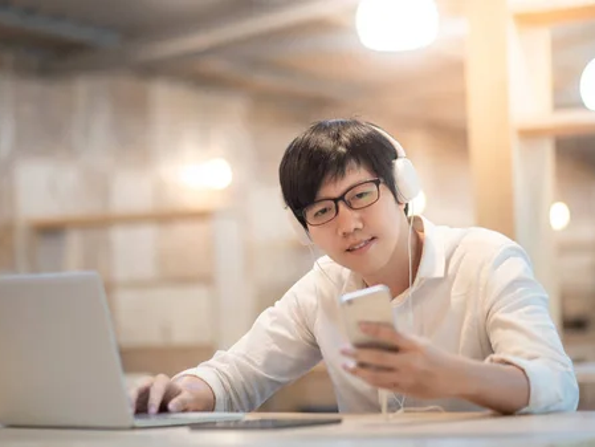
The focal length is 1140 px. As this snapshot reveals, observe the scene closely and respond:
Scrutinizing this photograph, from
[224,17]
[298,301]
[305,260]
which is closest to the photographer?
[298,301]

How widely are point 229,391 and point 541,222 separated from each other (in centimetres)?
144

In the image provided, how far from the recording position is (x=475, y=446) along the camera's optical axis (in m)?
1.41

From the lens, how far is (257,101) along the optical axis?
30.9ft

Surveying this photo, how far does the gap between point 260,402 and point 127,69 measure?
6.15 meters

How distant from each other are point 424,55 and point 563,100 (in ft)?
8.11

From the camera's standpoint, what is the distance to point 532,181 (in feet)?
11.4

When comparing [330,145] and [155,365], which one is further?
[155,365]

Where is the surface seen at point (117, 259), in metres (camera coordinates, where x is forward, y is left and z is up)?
(8.23, 1.30, -0.26)

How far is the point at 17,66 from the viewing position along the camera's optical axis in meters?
7.81

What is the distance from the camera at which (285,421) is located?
186 centimetres

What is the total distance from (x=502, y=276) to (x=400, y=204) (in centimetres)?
27

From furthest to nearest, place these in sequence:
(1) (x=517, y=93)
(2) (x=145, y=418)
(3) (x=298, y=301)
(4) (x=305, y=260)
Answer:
(4) (x=305, y=260) → (1) (x=517, y=93) → (3) (x=298, y=301) → (2) (x=145, y=418)

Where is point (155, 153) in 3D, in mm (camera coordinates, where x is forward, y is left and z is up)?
(8532, 1058, 524)

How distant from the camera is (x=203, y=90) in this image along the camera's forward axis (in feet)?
29.4

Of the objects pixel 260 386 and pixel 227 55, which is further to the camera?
pixel 227 55

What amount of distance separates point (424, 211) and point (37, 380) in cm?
852

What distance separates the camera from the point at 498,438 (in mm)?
1505

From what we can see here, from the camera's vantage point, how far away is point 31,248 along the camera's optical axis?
7681 millimetres

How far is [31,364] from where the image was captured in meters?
1.89

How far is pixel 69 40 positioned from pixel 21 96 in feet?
1.65

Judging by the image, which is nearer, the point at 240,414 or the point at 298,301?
the point at 240,414

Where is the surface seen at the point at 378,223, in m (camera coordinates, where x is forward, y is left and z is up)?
(2.20, -0.16, 0.00)
